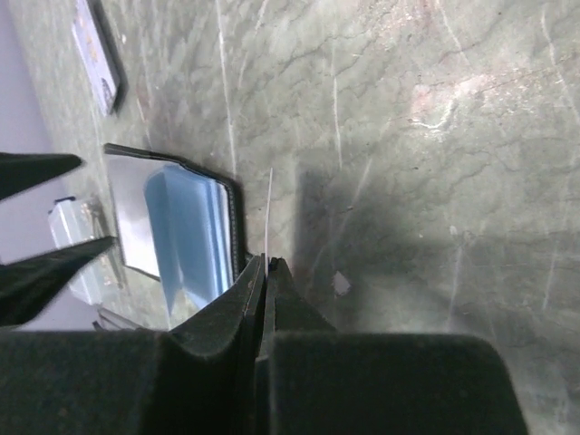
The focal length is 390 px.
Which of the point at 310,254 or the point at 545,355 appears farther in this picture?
the point at 310,254

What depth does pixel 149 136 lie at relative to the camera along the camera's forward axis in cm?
29.3

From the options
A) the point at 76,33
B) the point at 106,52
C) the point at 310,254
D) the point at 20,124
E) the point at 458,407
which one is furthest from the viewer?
the point at 20,124

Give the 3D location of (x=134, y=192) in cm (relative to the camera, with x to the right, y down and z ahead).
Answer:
(-10.6, -1.7, 26.7)

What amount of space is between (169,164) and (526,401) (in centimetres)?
21.3

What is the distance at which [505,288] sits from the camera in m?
0.109

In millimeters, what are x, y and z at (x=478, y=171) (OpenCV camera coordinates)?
(51, -12, 106)

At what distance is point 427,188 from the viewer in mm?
120

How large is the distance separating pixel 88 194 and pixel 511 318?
0.553 metres

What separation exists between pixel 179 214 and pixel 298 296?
15.7cm

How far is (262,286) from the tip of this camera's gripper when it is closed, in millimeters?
40

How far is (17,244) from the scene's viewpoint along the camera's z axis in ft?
2.235

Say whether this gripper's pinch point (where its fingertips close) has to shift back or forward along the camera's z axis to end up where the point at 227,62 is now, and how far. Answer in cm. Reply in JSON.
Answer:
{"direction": "forward", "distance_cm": 3.7}

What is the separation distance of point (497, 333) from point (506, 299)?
1.2 centimetres

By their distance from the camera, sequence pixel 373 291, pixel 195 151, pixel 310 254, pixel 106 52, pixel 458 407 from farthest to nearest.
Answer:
1. pixel 106 52
2. pixel 195 151
3. pixel 310 254
4. pixel 373 291
5. pixel 458 407

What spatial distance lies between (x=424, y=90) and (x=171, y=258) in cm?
19.3

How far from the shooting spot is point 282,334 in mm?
33

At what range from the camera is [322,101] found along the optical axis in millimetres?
144

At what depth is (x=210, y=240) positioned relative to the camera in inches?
8.86

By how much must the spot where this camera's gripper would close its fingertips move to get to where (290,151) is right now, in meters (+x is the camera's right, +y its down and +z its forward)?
(0.008, -0.046, 0.017)

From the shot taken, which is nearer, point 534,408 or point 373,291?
point 534,408

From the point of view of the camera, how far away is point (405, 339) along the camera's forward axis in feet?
0.108

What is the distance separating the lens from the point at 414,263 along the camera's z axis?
131mm

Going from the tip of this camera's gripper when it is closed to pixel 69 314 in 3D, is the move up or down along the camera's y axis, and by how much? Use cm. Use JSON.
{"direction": "down", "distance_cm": 16.4}

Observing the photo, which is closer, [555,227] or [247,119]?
[555,227]

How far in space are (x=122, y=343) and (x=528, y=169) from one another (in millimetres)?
99

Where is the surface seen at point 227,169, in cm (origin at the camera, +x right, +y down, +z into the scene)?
(-3.4, -2.6, 21.4)
